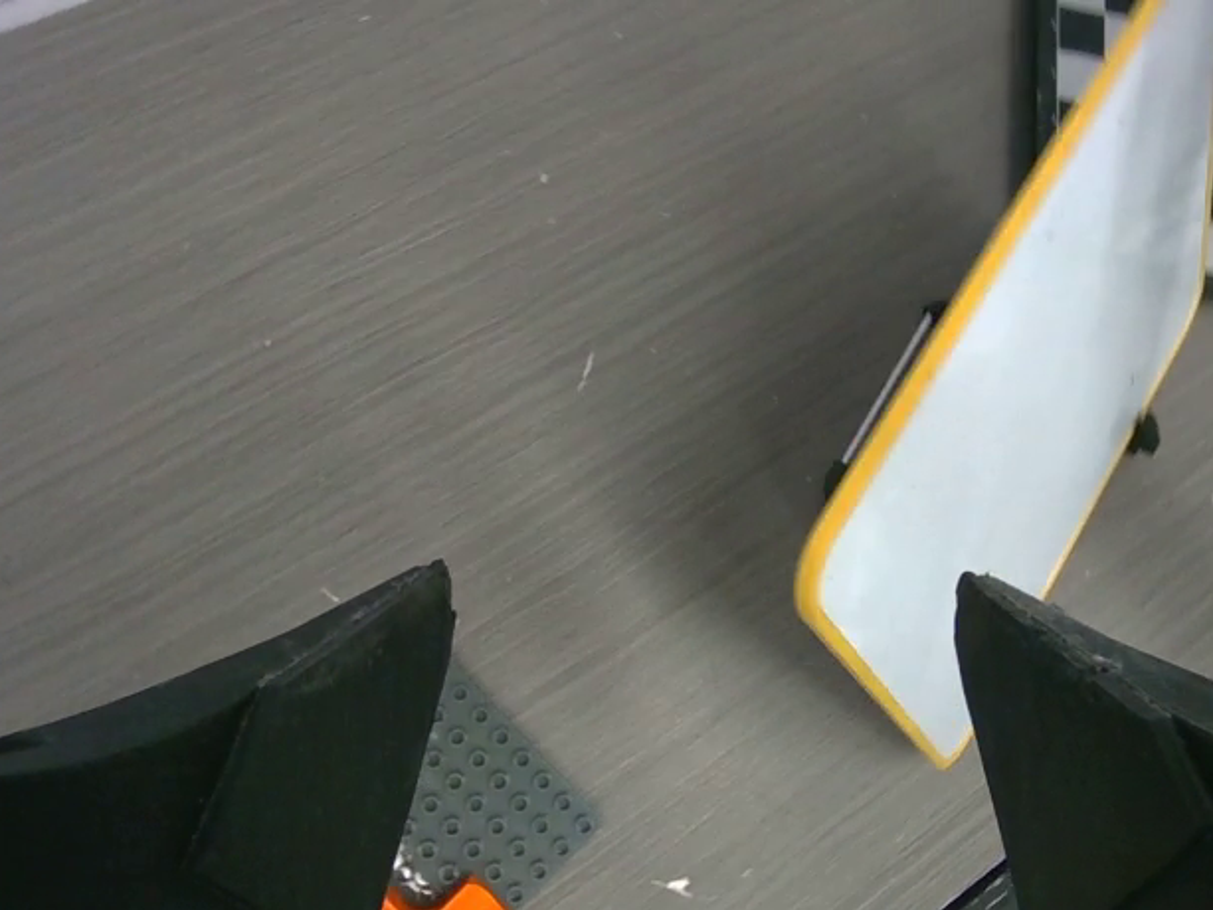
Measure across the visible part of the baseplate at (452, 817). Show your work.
Real size ≈ 8.4 cm
Edges: (407, 860), (531, 743)
Size in pixels = √((531 − 407)² + (860 − 743)²) = 170 px
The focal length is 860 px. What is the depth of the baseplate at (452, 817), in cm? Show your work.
Depth = focal length × real size / size in pixels = 860 × 8.4 / 170 = 42.5 cm
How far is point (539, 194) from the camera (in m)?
0.517
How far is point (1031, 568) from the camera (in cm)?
47.1
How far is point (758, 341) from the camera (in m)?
0.526
